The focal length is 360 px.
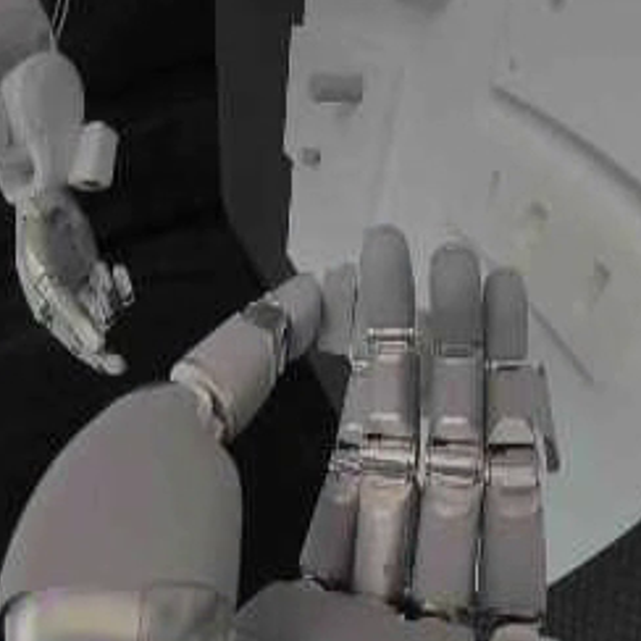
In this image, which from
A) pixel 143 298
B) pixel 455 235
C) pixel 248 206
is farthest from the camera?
pixel 143 298

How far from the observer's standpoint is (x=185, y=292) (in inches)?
37.86

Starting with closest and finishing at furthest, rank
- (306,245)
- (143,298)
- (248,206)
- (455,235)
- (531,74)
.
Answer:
(531,74), (455,235), (306,245), (248,206), (143,298)

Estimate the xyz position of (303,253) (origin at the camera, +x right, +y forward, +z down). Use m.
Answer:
(-0.018, 0.386, -0.058)

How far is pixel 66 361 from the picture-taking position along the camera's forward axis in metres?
0.769

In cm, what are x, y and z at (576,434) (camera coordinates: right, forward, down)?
(12.6, 14.8, 4.0)

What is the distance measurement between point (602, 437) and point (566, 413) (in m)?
0.021

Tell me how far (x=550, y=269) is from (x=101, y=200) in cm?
125.6

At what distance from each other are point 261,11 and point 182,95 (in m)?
0.820

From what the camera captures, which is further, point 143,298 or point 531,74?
point 143,298

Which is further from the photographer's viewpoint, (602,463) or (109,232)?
(109,232)

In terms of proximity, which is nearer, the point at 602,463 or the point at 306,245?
the point at 602,463

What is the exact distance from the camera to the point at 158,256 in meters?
1.079

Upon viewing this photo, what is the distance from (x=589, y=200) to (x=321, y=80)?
0.162 metres

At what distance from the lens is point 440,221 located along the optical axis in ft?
0.679

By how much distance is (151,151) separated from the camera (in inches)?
42.38

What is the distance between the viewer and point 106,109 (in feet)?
2.937

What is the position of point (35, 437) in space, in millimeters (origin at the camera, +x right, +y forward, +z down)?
(-640, 627, 193)

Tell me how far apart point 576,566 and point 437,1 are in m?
0.257

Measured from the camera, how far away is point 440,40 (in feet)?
0.582

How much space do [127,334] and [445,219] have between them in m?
0.858

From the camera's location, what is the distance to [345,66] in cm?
23.9

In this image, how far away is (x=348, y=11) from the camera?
0.237 metres
